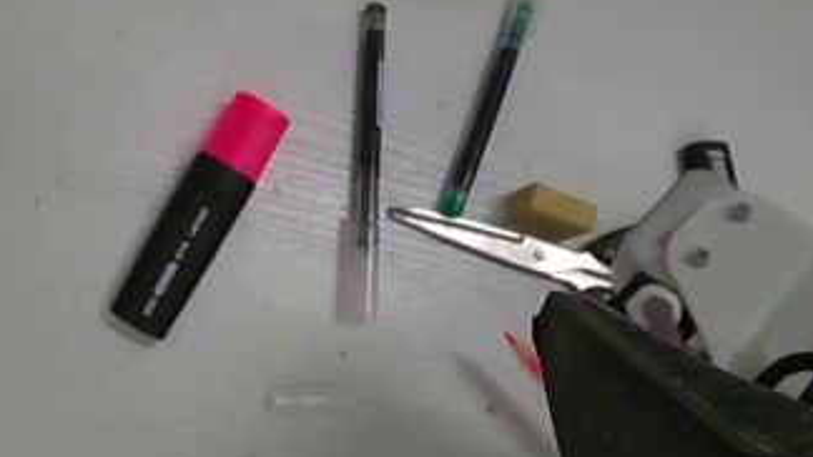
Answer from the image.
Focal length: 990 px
What's the camera depth reading for the pink cap? Give it in inches.
15.7 inches
For a two-finger grasp, how wide is the pink cap? Give it in inches.
1.0 inches
From this vantage point, how far off is the tan eraser? Give it in inches.
16.7 inches
